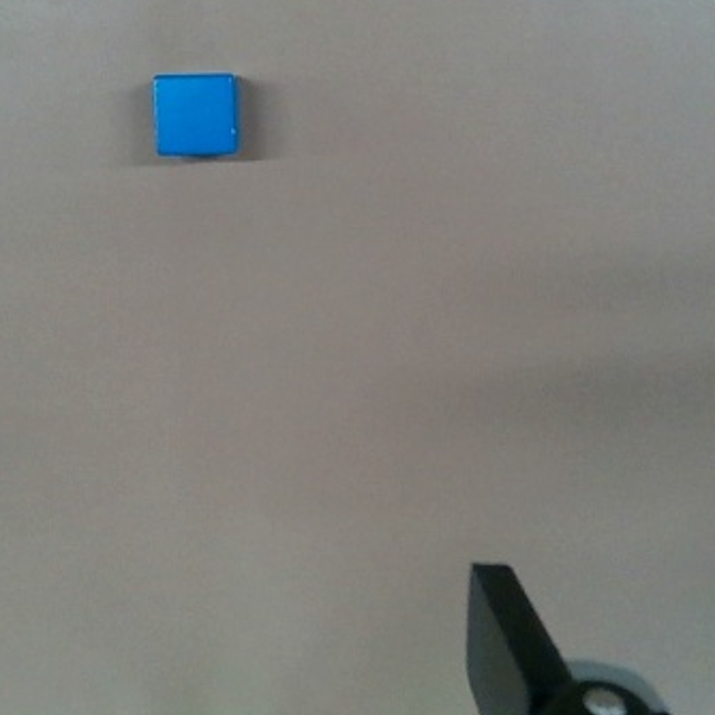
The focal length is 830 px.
Question: For a two-finger grasp, how wide is the blue cube at <191, 105> in millimetres? Answer in JSON.
Answer: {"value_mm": 50}

Question: From where this photo was taken, how far away is the blue cube at <191, 105> in millimetres? Answer in JSON.
Answer: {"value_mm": 509}

